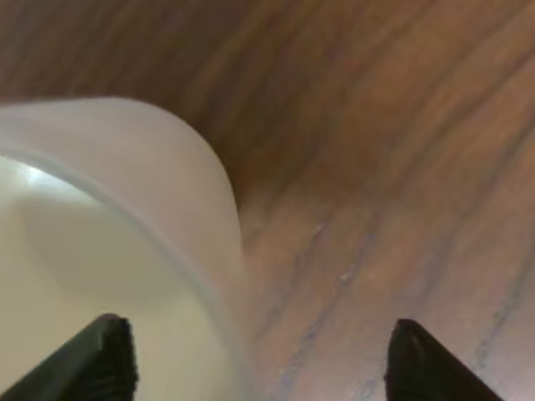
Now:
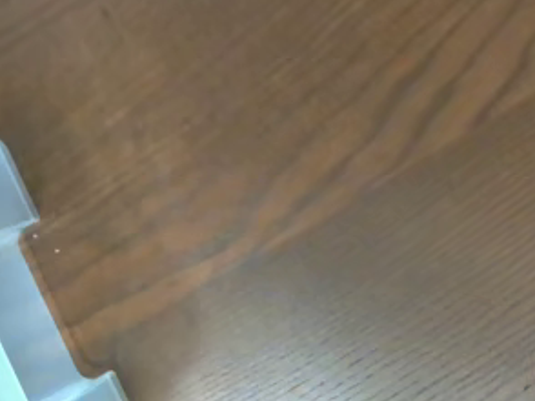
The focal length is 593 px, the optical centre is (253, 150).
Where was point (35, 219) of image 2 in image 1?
out of view
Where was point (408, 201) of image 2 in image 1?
out of view
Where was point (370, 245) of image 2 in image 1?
out of view
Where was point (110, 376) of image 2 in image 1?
out of view
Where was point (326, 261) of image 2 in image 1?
out of view
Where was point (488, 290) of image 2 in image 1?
out of view
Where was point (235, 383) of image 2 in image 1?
out of view
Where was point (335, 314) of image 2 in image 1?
out of view
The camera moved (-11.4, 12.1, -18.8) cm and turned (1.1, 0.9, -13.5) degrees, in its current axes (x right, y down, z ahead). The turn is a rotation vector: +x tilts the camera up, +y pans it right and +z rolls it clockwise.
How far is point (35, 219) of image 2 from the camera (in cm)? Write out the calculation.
In image 1: out of view, so can't triangulate
Depth ≈ 36.9 cm
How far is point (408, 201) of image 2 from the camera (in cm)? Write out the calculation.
In image 1: out of view, so can't triangulate
Depth ≈ 33.6 cm
